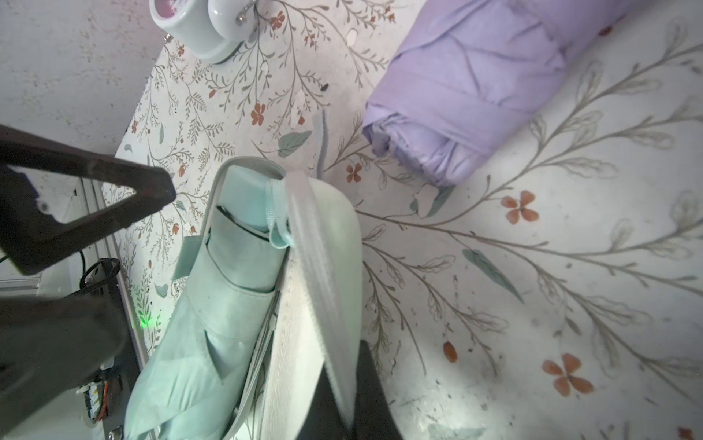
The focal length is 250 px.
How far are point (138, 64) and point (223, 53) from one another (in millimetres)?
283

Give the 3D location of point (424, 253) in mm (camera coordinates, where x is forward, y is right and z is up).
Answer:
(127, 39, -18)

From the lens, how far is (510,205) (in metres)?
0.111

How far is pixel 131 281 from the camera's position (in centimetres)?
28.6

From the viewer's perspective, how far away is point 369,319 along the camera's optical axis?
5.38 inches

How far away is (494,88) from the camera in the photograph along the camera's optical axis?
0.273 feet

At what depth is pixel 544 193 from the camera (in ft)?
0.346

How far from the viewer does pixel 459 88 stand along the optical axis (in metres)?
0.086

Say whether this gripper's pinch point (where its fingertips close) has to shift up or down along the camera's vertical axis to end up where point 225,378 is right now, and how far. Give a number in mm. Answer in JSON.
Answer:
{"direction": "down", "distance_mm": 41}

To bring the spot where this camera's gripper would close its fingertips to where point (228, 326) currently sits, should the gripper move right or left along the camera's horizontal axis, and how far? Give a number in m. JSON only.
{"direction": "left", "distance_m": 0.070}

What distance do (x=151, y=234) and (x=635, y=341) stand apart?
37.6 cm

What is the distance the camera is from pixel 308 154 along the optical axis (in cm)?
17.4

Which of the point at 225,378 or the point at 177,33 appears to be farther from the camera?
the point at 177,33

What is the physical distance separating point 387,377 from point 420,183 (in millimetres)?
97

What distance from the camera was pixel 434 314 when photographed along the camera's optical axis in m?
0.121

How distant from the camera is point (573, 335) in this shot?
0.313ft

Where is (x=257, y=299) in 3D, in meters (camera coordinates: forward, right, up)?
(0.142, -0.052, -0.045)

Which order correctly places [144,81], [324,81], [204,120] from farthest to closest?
[144,81] > [204,120] > [324,81]

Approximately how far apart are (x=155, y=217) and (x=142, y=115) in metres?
0.147

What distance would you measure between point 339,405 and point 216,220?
0.109 meters

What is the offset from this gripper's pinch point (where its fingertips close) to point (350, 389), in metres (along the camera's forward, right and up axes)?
(-0.024, 0.000, 0.003)

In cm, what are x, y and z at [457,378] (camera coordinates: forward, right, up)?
(11.3, 5.0, -7.0)

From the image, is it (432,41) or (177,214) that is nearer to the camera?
(432,41)

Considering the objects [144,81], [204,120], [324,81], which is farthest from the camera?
[144,81]

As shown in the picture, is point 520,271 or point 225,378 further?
point 225,378

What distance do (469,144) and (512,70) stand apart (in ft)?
0.080

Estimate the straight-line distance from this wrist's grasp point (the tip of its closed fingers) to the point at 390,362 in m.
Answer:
0.045
